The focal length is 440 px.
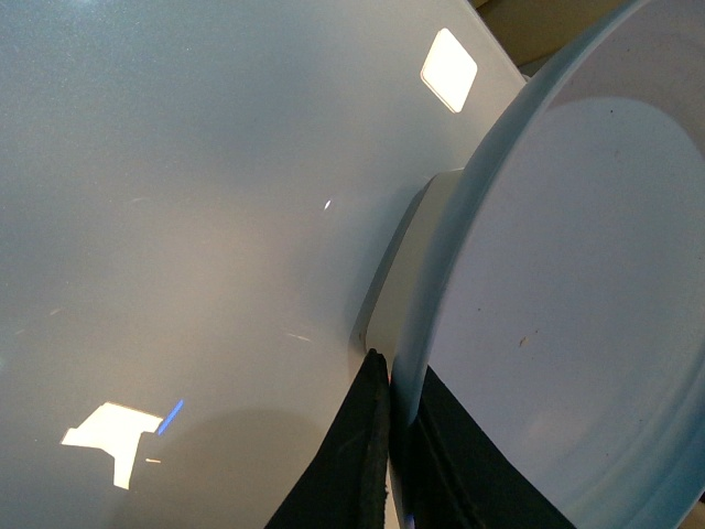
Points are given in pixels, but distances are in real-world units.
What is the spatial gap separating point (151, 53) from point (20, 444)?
302 mm

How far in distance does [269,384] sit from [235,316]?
0.072 meters

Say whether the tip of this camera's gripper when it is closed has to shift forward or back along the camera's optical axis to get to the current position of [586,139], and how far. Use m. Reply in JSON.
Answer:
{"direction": "forward", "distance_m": 0.025}

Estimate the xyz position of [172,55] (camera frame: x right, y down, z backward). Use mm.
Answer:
(-145, -173, -351)

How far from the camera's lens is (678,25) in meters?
0.113

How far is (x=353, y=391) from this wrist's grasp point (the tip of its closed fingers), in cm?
2.3

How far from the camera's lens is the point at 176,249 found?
35.8 cm

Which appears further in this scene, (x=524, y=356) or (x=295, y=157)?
(x=295, y=157)

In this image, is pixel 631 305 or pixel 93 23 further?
pixel 93 23

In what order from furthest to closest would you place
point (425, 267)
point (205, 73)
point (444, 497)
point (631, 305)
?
point (205, 73) > point (631, 305) > point (425, 267) > point (444, 497)

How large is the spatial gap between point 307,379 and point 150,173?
0.231 meters

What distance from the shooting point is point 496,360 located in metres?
0.132

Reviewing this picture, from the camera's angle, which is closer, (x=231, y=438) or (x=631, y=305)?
(x=631, y=305)

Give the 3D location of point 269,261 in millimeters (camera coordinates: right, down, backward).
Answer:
(-76, -8, -404)

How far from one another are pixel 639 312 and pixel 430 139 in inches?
15.17

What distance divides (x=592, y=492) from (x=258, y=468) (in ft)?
0.991

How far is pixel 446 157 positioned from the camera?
52.9 centimetres

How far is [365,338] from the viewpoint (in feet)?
1.523

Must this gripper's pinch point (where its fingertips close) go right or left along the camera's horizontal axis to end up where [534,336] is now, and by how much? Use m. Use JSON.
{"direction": "right", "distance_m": 0.049}

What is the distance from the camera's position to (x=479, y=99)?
0.564 metres

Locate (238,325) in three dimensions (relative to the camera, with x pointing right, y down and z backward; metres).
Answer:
(-0.100, 0.049, -0.388)

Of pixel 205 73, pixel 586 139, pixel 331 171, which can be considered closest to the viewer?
pixel 586 139

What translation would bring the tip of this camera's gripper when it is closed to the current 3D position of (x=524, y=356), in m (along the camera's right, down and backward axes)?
(0.046, 0.006, -0.037)

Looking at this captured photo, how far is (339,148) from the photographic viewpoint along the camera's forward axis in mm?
444

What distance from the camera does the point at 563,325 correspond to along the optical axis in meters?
0.144

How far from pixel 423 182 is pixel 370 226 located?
94 mm

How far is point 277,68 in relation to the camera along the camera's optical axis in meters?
0.404
